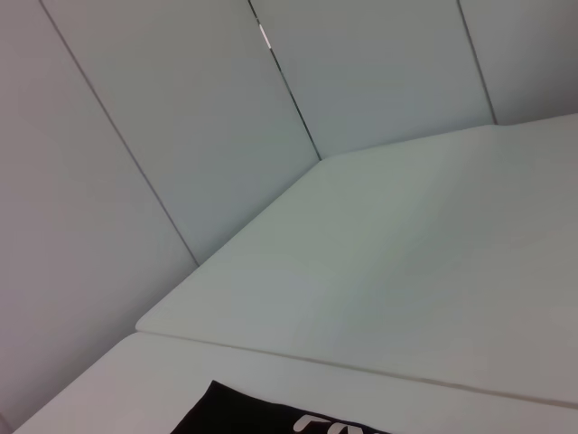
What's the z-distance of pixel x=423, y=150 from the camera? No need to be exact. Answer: Looks like 1.00 m.
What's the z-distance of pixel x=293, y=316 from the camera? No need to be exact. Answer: Looks like 0.70 m.
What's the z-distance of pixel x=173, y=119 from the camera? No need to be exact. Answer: Looks like 0.98 m.
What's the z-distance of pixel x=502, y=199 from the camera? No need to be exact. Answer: Looks like 0.72 m.
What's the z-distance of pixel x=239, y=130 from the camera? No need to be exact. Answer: Looks like 1.08 m.
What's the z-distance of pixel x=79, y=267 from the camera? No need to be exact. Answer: Looks like 0.88 m.
